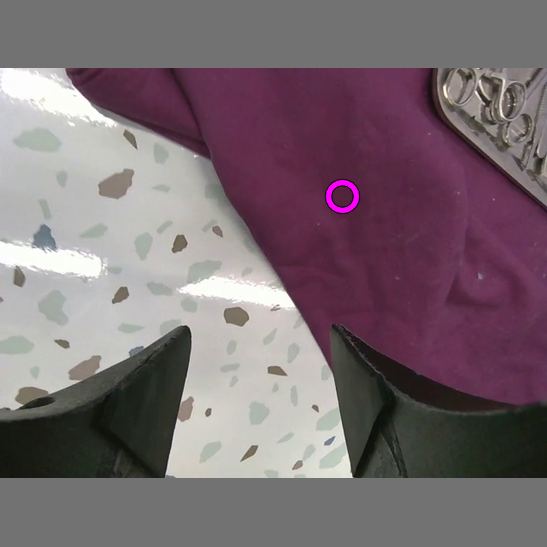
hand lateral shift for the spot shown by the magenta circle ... 51 millimetres to the right
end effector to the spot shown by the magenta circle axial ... 105 millimetres
